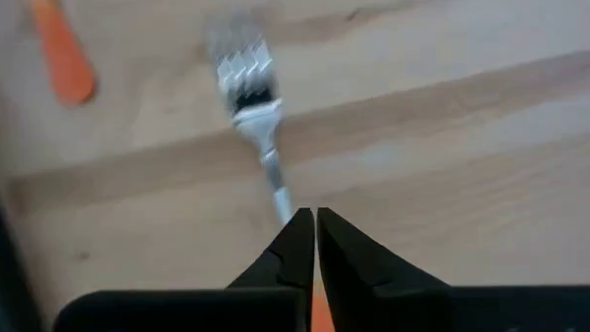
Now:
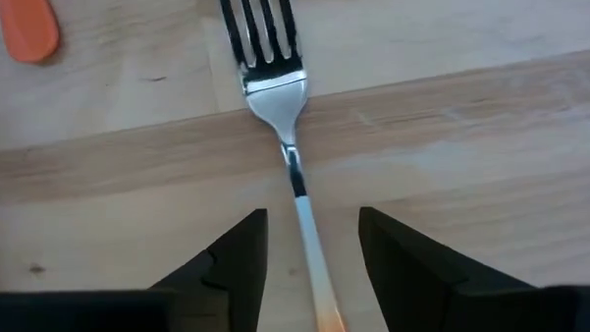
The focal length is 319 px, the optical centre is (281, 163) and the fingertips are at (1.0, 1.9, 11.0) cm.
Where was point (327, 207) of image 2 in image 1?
[302, 196]
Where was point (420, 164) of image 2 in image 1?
[368, 160]
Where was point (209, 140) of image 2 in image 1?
[208, 154]
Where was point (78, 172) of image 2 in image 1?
[109, 182]
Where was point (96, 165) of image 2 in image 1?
[124, 176]
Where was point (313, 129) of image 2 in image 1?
[289, 139]
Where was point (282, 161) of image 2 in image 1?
[264, 165]
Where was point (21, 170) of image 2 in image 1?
[65, 183]
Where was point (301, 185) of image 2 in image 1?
[280, 181]
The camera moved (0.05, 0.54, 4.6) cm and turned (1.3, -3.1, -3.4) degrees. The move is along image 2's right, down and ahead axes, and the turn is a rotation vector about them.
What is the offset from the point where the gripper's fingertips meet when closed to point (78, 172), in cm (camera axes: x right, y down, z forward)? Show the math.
Match in image 1: (109, 182)
Lens distortion: small
With the camera's turn undone = (109, 182) rotated by (-1.3, 3.1, 3.4) degrees = (129, 179)
Parallax in x = 129 − 78 = 51 px
Pixels from centre = 129 − 281 = -152 px
Depth = (focal length × move right − pixels from centre × move ahead) ÷ parallax = (319 × 0.05 − (-152) × 4.6) ÷ 51 = (15.95 − (-699.2)) ÷ 51 = 715.15 ÷ 51 = 14.0 cm
Right of the camera = (x − centre x) × depth ÷ focal length = (78 − 281) × 14.0 ÷ 319 = -8.9 cm
Down from the camera = (y − centre y) × depth ÷ focal length = (172 − 163) × 14.0 ÷ 319 = 0.4 cm
Offset = (right, down, depth) − fingertips = (-8.9, 0.4, 14.0) − (1.0, 1.9, 11.0) = (-9.9, -1.5, 3.0) cm
Between the fingers? no
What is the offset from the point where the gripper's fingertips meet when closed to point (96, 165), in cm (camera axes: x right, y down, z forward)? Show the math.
Match in image 1: (124, 176)
Lens distortion: small
With the camera's turn undone = (124, 176) rotated by (-1.3, 3.1, 3.4) degrees = (144, 174)
Parallax in x = 144 − 96 = 48 px
Pixels from centre = 144 − 281 = -137 px
Depth = (focal length × move right − pixels from centre × move ahead) ÷ parallax = (319 × 0.05 − (-137) × 4.6) ÷ 48 = (15.95 − (-630.2)) ÷ 48 = 646.15 ÷ 48 = 13.5 cm
Right of the camera = (x − centre x) × depth ÷ focal length = (96 − 281) × 13.5 ÷ 319 = -7.8 cm
Down from the camera = (y − centre y) × depth ÷ focal length = (165 − 163) × 13.5 ÷ 319 = 0.1 cm
Offset = (right, down, depth) − fingertips = (-7.8, 0.1, 13.5) − (1.0, 1.9, 11.0) = (-8.8, -1.8, 2.5) cm
Between the fingers? no
